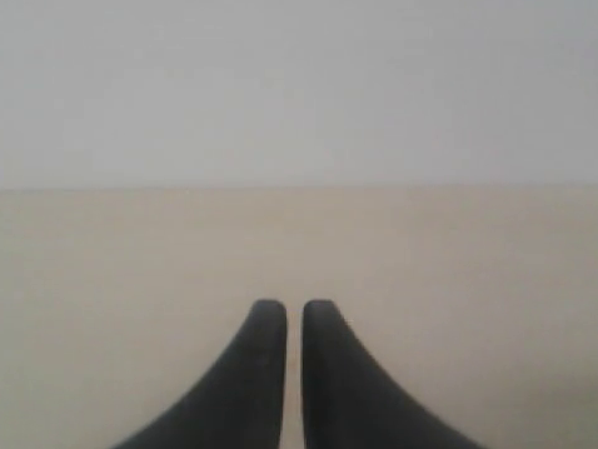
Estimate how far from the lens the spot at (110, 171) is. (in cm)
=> 71.4 cm
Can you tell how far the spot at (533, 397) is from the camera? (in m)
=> 0.402 m
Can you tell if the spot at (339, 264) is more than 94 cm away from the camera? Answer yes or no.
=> no
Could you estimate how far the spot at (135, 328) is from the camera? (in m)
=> 0.485 m
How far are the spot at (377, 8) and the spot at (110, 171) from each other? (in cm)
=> 35.0 cm
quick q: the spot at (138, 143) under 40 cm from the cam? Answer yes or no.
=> no
